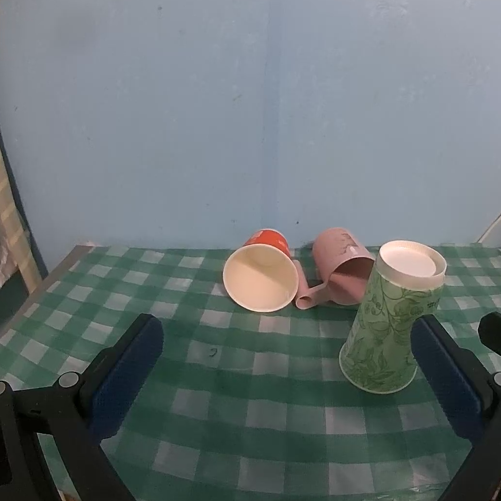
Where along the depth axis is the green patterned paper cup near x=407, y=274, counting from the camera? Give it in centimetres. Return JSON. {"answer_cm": 20.7}
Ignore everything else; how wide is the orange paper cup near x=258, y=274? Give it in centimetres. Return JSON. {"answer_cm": 8.9}
